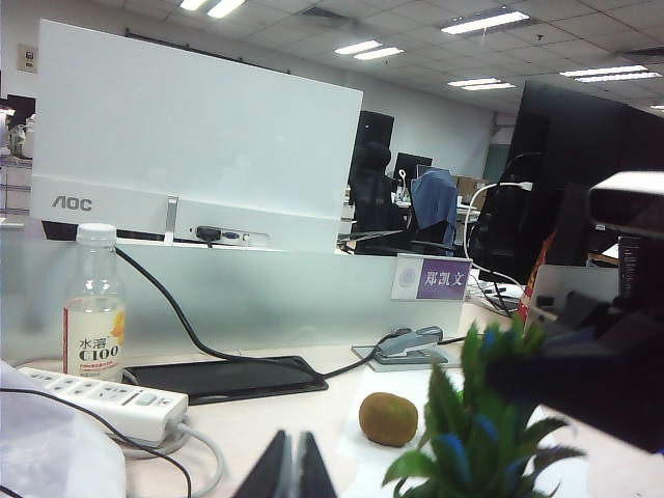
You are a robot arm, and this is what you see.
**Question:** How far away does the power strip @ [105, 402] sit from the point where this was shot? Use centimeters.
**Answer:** 47.9 centimeters

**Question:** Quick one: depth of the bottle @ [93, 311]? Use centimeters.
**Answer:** 53.9 centimeters

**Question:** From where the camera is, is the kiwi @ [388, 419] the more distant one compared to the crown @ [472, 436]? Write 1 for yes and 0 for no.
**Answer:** 1

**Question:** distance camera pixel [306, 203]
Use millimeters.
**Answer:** 900 millimeters

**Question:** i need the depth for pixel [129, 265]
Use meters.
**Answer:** 0.643 meters

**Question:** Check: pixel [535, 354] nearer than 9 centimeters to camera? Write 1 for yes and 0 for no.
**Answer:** 0

